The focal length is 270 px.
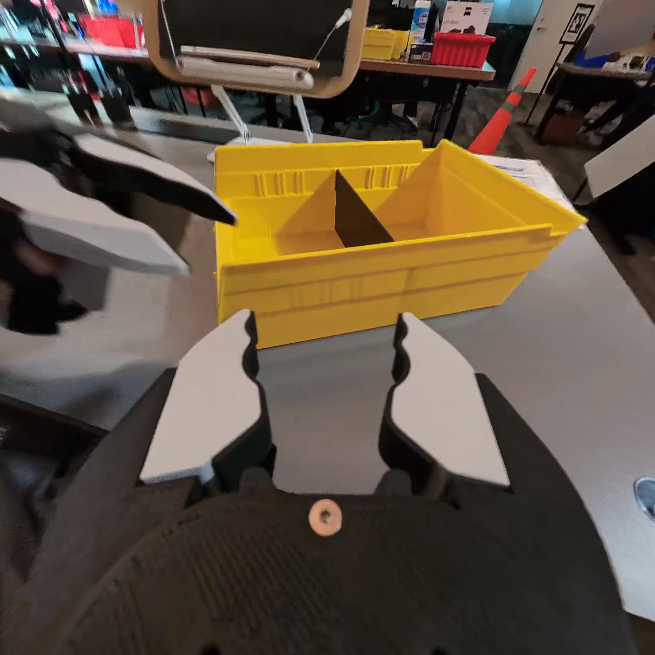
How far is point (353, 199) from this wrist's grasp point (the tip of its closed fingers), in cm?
20.3

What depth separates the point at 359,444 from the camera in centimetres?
19.7

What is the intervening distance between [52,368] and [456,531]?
30.1 centimetres

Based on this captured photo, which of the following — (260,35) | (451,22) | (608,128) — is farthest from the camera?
(608,128)

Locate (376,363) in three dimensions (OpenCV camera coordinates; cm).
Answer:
(4.3, 3.2, 24.3)

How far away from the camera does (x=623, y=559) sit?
0.161 metres

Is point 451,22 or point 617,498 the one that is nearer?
point 617,498

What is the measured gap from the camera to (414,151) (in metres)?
0.341

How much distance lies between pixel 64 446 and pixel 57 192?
162mm

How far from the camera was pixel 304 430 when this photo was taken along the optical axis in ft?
0.660

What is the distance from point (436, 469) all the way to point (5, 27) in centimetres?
344.7

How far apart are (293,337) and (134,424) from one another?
16.8cm

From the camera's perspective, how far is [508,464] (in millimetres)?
64

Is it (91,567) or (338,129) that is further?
(338,129)

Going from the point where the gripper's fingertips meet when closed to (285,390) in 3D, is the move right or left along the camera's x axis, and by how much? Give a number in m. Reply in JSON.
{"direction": "left", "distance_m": 0.034}

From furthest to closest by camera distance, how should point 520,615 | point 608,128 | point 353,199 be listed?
1. point 608,128
2. point 353,199
3. point 520,615

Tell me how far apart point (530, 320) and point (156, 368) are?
361 millimetres

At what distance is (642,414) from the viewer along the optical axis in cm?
22.2

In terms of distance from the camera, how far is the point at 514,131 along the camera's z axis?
3597mm

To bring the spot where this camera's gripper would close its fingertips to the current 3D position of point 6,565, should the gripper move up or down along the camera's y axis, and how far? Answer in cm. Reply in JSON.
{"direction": "down", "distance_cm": 12.9}

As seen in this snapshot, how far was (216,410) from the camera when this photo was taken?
7.6cm

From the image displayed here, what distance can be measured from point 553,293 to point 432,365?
322 mm

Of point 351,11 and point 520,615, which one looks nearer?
point 520,615

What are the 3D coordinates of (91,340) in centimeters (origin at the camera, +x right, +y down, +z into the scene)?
(-21.0, 1.1, 24.4)

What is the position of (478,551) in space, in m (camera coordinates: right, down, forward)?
(0.026, 0.038, 0.047)

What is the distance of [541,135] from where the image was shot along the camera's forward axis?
3.314 meters

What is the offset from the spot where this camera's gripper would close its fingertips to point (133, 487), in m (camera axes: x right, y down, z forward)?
(-0.041, 0.041, -0.088)
